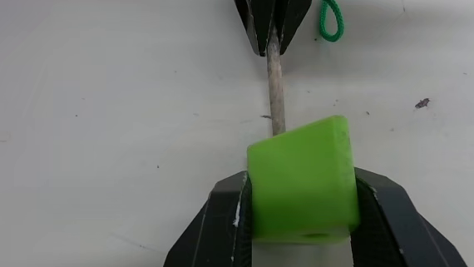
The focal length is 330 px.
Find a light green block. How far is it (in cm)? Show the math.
Position in the image: (300, 170)
Edges: (252, 187), (354, 176)
Size in the image = sqrt((354 - 252)**2 + (187 - 176)**2) = 103 px
Physical size ~ 2.7 cm
Depth = focal length * physical size / size in the image = 330 * 2.7 / 103 = 8.7 cm
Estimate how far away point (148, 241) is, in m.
0.095
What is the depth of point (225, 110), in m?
0.112
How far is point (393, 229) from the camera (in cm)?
6.4
